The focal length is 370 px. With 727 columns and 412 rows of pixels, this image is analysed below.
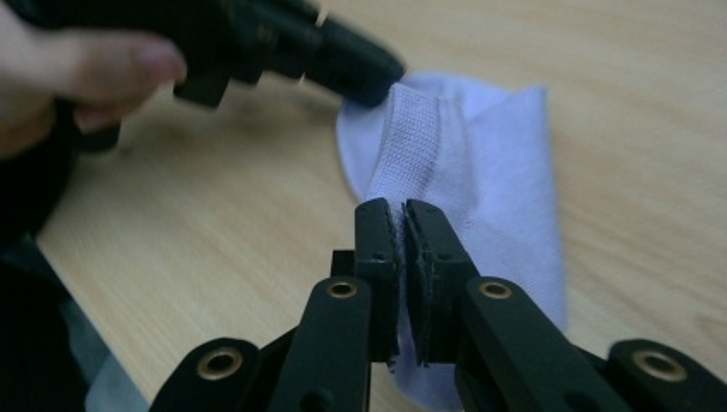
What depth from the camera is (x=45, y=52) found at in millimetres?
107

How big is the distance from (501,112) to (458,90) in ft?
0.134

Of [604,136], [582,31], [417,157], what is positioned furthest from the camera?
[582,31]

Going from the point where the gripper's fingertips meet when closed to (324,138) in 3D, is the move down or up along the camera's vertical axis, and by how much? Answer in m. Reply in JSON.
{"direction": "up", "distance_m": 0.038}

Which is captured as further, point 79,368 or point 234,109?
point 79,368

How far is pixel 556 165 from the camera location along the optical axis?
0.146 metres

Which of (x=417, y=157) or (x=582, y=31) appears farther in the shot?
(x=582, y=31)

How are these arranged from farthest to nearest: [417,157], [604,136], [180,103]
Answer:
1. [180,103]
2. [604,136]
3. [417,157]

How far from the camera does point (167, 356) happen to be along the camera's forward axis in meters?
0.134

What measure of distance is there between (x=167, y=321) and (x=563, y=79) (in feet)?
0.639

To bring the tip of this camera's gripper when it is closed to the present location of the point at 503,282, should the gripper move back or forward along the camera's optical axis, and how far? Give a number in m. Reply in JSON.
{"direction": "back", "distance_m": 0.043}

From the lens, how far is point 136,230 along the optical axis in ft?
0.540

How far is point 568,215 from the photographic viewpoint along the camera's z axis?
136 mm

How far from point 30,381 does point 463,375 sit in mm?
251

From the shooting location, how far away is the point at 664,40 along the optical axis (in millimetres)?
168

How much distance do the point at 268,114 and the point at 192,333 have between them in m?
0.107

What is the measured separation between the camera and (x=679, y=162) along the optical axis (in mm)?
139

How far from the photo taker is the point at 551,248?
9.9 cm

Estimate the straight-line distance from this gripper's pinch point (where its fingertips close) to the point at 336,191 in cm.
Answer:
5.1

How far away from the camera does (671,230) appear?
0.127 metres

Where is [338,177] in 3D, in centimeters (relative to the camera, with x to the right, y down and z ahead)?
(-1.0, -1.2, 16.1)

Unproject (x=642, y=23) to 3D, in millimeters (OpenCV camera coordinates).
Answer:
(133, -87, 176)

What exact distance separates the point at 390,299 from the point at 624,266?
0.096 m

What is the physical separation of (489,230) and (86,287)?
0.528 ft

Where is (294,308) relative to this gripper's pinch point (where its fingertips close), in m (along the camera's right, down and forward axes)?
(-0.034, 0.031, 0.023)

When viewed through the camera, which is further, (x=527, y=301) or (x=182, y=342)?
(x=182, y=342)

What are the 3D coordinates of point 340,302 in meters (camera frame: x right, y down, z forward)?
(-0.004, 0.017, 0.064)
